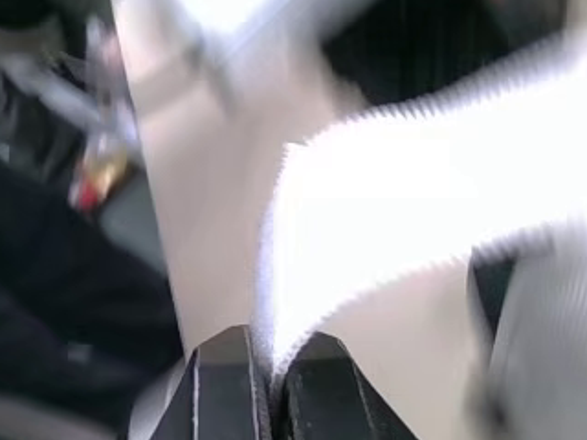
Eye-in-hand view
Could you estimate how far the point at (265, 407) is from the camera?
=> About 0.073 m.
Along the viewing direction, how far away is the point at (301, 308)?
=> 0.082 m or so.
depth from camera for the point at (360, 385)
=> 0.075 m or so.
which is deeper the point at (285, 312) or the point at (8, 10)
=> The point at (8, 10) is further.
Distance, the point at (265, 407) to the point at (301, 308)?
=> I get 0.013 m.
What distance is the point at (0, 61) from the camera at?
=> The camera is 0.256 m from the point at (0, 61).
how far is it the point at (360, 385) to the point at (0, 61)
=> Straight line: 0.227 m.
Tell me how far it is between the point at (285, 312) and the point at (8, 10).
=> Straight line: 0.197 m.
